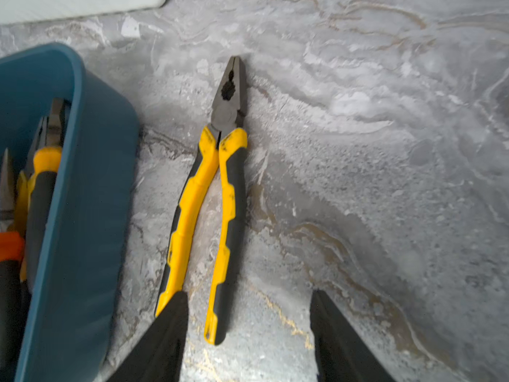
Best lateral move for the gripper to clear the pliers at <222, 151>: right.
The pliers at <222, 151>, as compared with the dark teal storage box at <7, 96>, is found further to the right in the image.
